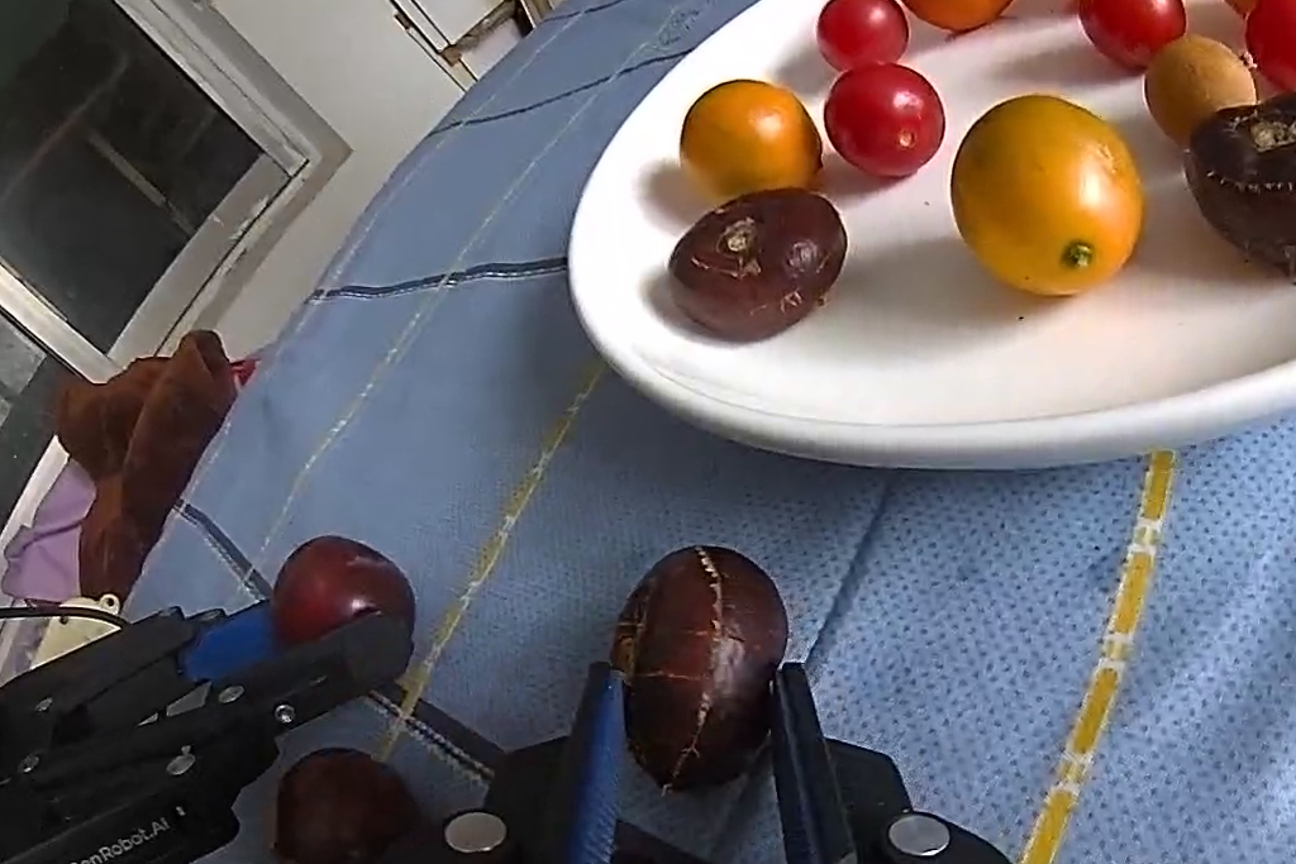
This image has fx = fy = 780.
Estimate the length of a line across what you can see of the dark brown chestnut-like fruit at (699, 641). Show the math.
Real size ≈ 4.2 cm
Edges: (668, 790), (720, 546)
Size in pixels = √((720 - 668)² + (790 - 546)²) = 249 px
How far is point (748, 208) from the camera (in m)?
0.173
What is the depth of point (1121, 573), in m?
0.114
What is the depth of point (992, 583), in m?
0.126
